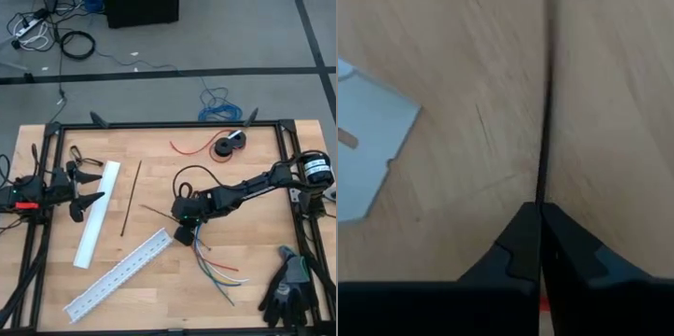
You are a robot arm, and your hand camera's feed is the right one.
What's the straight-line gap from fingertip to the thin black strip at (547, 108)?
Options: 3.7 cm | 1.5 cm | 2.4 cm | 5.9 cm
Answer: 3.7 cm
